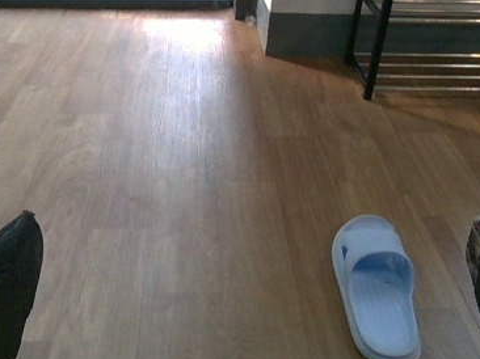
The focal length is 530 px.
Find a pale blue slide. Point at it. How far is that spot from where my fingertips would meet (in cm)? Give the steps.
Where the fingertips would meet: at (248, 230), depth ≈ 10.2 cm
Pale blue slide: at (374, 267), depth ≈ 72.5 cm
Ahead = object depth - fingertip depth = 72.5 - 10.2 = 62.3 cm
Right of the fingertips ≈ 23.0 cm
Down from the fingertips ≈ 18.4 cm
Straight-line distance = √(ahead² + right² + down²) = √(62.3² + 23.0² + 18.4²) = 68.9 cm
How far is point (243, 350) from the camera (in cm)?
64.7
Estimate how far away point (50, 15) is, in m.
1.614
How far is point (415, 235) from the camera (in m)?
0.803
